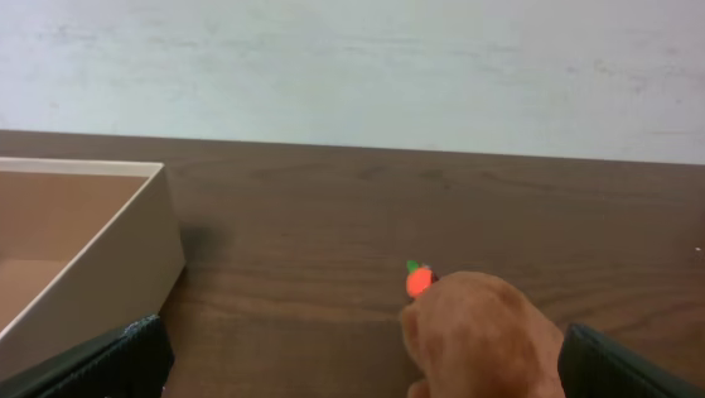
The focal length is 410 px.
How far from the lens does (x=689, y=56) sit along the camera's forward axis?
1.735 ft

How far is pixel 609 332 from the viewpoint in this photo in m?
0.315

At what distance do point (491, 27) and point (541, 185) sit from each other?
0.213 m

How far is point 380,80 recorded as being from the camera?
55.9 cm

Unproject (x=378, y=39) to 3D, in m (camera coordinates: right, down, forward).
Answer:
(0.035, -0.206, 0.532)

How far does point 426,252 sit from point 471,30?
30.6cm

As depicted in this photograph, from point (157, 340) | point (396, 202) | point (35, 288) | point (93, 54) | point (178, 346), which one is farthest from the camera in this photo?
point (93, 54)

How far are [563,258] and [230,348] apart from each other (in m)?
0.315

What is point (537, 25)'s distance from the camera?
1.699 ft

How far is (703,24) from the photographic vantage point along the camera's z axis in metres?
0.511

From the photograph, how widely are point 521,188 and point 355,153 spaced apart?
0.752 feet

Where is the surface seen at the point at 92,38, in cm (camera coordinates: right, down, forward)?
(-34.5, -21.3, 54.6)

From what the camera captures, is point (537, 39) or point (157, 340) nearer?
point (157, 340)

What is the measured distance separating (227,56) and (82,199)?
0.296m

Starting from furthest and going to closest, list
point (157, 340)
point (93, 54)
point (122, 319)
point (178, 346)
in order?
point (93, 54)
point (178, 346)
point (122, 319)
point (157, 340)

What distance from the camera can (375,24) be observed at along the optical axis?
0.524 meters

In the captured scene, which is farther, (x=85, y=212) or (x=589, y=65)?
(x=589, y=65)

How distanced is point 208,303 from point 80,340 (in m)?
0.119

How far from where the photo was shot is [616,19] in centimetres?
51.1

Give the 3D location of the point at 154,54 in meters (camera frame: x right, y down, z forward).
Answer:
(-0.266, -0.194, 0.554)

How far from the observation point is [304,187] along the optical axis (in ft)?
1.638

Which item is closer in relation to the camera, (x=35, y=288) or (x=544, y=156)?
(x=35, y=288)

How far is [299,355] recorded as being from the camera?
0.950 ft
